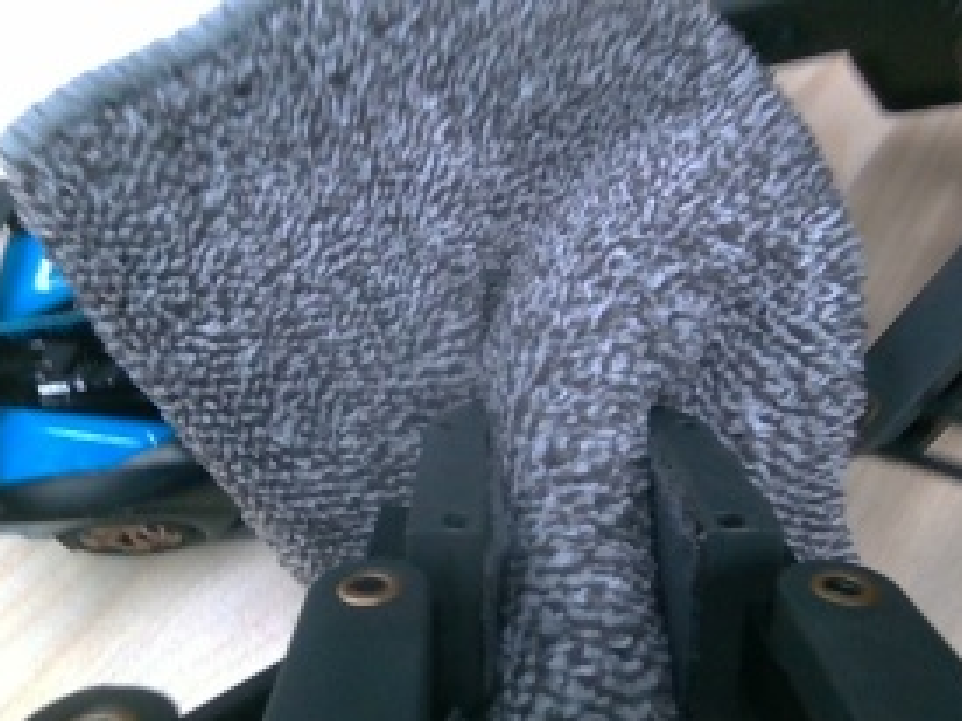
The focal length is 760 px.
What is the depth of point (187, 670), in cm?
13.6
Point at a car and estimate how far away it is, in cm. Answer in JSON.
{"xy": [43, 453], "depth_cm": 12.2}
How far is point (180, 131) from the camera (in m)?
0.092
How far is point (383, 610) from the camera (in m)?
0.065
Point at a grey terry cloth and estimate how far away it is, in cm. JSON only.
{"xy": [393, 208], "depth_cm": 10.2}
